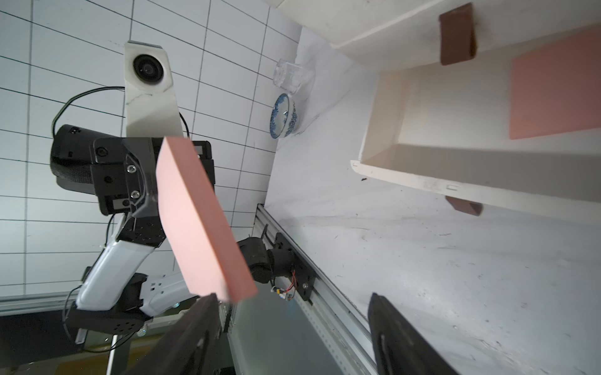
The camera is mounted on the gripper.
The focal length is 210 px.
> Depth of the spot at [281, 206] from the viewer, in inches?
25.5
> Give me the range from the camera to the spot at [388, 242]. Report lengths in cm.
32.4
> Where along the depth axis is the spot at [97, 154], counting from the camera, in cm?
18.3
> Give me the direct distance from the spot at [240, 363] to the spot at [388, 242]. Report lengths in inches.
29.4
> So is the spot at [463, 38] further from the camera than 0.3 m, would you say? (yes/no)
No.
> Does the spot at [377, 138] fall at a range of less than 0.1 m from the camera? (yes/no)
No.
